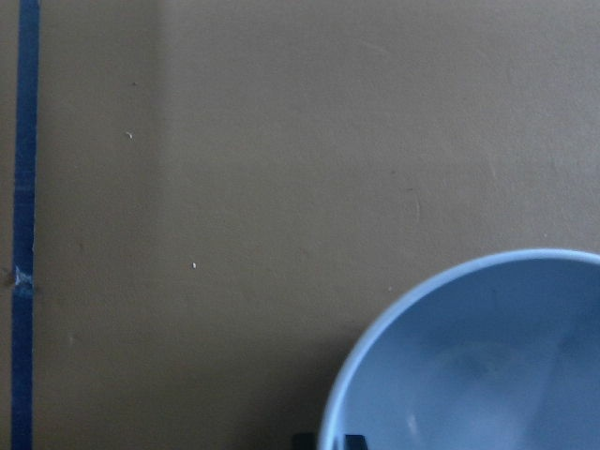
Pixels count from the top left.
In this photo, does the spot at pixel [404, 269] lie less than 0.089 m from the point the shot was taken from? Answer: No
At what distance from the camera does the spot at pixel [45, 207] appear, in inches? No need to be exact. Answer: 8
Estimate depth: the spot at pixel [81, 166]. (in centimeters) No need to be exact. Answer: 19
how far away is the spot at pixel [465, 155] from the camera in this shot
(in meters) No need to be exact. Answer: 0.18
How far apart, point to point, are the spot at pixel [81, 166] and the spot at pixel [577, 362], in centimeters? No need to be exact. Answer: 22
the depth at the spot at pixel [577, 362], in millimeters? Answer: 170
